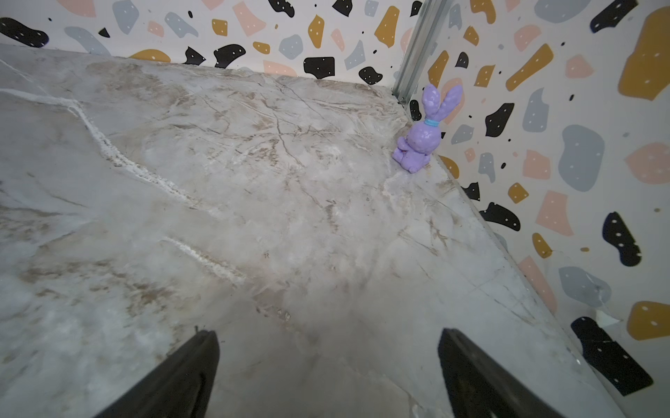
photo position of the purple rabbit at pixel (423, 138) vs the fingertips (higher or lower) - higher
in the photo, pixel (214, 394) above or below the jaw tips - below
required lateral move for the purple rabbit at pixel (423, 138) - right
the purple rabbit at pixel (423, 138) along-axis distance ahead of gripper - 7.6 in
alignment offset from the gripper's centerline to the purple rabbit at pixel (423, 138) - right 3.8 in, up 1.5 in
